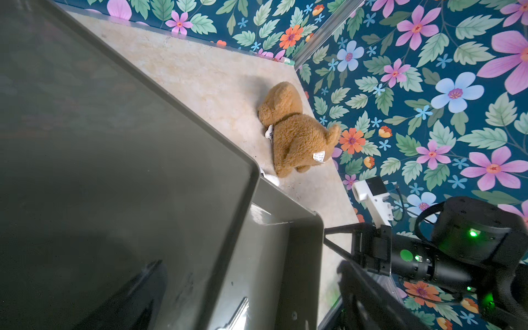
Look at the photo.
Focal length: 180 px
Prompt: on the wrist cam picture how far up or down is the silvery metal key seen at (x=242, y=307) from where the fingers aim
[mm] A rough figure will do.
Response: 120 millimetres down in the tool frame.

Prompt: fingertips—the brown plush dog seen at (x=301, y=138) distance? [mm] A rough figure will do.
Response: Distance is 362 millimetres.

Prompt: How far ahead of the fingertips, along the gripper's axis, is the silvery metal key seen at (x=242, y=307)? [mm] A rough figure will do.
Response: It's 45 millimetres.

Prompt: distance left right from fingers to the silvery metal key seen at (x=242, y=307)? [mm] A rough figure will do.
Response: 13 millimetres to the left or so.

